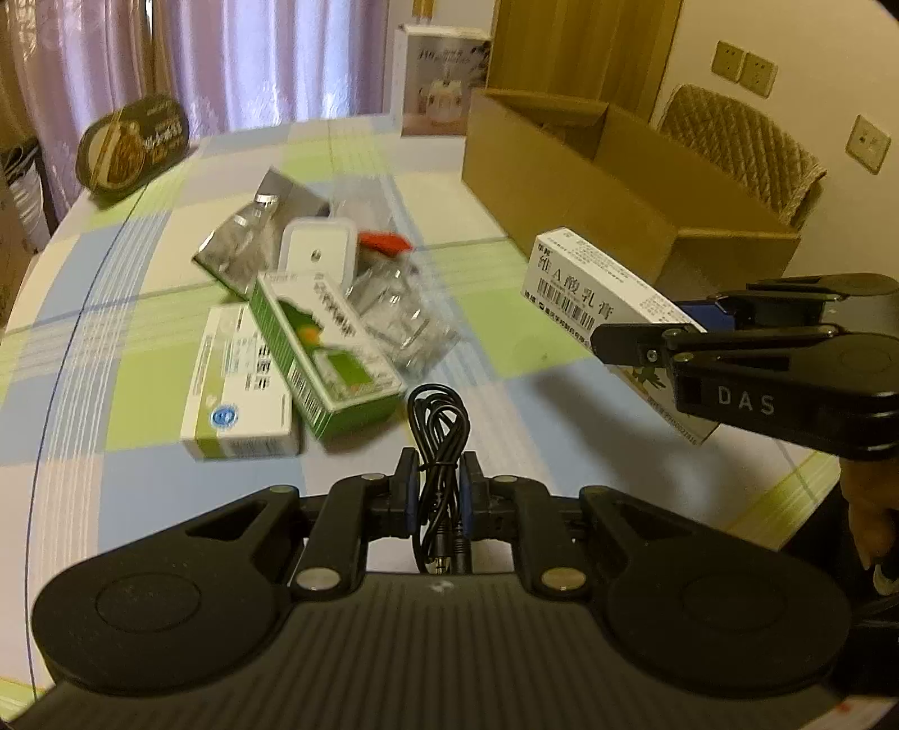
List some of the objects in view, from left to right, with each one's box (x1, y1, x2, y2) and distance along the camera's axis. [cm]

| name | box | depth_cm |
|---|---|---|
| green and white box | [181, 304, 300, 458] | 23.2 |
| silver foil packet | [193, 168, 329, 300] | 30.9 |
| green and white box | [250, 271, 405, 438] | 22.9 |
| clear plastic packaging | [331, 176, 397, 232] | 45.4 |
| clear plastic packaging | [347, 257, 460, 378] | 33.0 |
| red plastic object | [358, 231, 413, 258] | 34.9 |
| brown cardboard box | [462, 89, 800, 299] | 33.6 |
| green and white box | [522, 228, 718, 445] | 19.1 |

